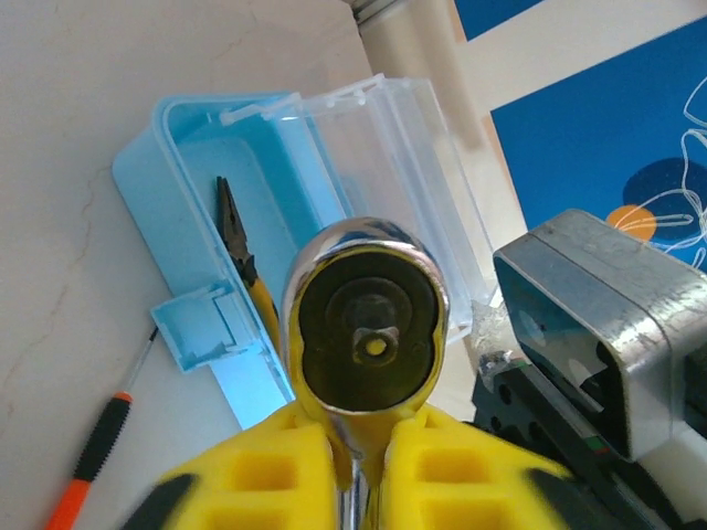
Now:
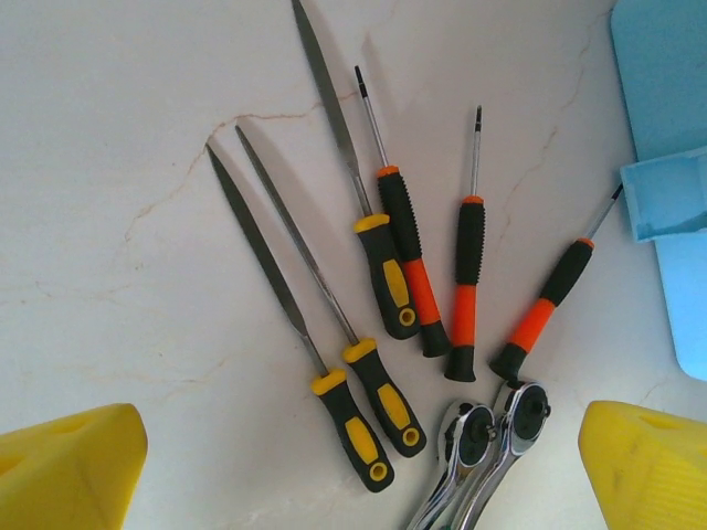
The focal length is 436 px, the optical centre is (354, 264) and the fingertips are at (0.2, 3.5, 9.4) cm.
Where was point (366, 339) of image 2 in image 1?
out of view
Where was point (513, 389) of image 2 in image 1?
out of view
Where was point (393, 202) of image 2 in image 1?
out of view
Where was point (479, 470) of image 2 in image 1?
out of view
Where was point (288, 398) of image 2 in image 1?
out of view
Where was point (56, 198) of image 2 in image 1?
out of view
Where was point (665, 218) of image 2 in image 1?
[201, 347]
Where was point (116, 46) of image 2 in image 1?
out of view
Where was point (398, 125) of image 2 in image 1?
out of view
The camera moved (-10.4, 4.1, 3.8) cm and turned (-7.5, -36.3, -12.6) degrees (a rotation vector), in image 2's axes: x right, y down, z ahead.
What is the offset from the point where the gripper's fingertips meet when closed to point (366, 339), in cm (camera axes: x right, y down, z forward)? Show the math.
Same point in image 1: out of view, so can't triangulate
Depth ≈ 20.3 cm
Right of the camera = (x − centre x) × depth ÷ focal length = (366 − 354) × 20.3 ÷ 436 = 0.6 cm
Down from the camera = (y − centre y) × depth ÷ focal length = (339 − 264) × 20.3 ÷ 436 = 3.5 cm
From the fingertips = (right, down, depth) − fingertips = (0.6, 3.5, 20.3) − (0.2, 3.5, 9.4) = (0.4, 0.0, 10.9) cm
Would the fingertips close on that exact spot? no
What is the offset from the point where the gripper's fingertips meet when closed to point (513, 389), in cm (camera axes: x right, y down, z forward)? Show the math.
Same point in image 1: out of view, so can't triangulate
Depth ≈ 23.0 cm
Right of the camera = (x − centre x) × depth ÷ focal length = (513 − 354) × 23.0 ÷ 436 = 8.4 cm
Down from the camera = (y − centre y) × depth ÷ focal length = (389 − 264) × 23.0 ÷ 436 = 6.6 cm
From the fingertips = (right, down, depth) − fingertips = (8.4, 6.6, 23.0) − (0.2, 3.5, 9.4) = (8.2, 3.1, 13.6) cm
Would the fingertips close on that exact spot? no
